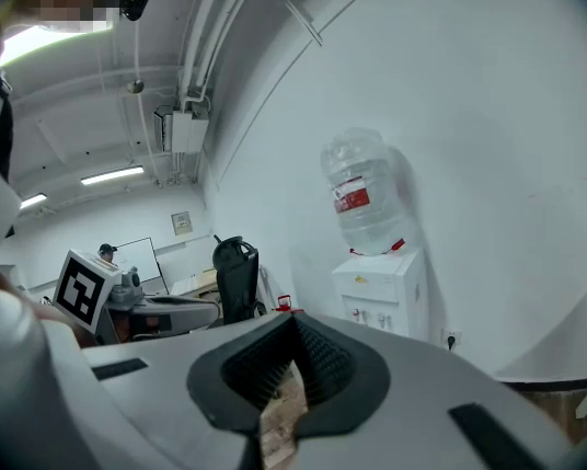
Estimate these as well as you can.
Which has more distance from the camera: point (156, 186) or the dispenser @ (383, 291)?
Point (156, 186) sits farther back.
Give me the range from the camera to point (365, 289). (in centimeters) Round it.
Somewhere near 53 cm.
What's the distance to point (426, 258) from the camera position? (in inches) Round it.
Approximately 22 in.
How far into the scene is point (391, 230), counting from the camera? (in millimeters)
The depth is 513 mm.
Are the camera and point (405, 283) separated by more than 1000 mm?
No
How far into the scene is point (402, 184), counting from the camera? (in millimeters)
Estimated at 582 mm.
